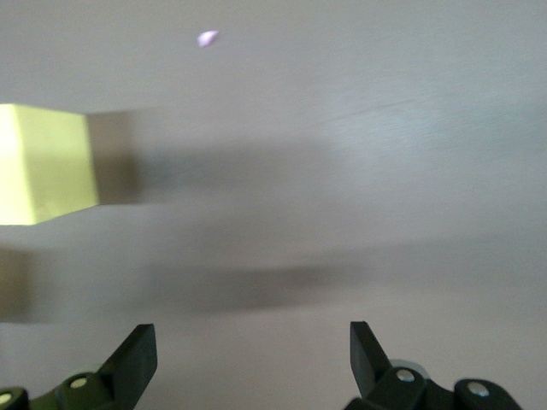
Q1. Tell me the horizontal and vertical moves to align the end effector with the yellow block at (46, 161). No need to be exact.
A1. left by 122 millimetres, up by 82 millimetres

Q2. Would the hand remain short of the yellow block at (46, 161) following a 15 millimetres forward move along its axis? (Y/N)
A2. Y

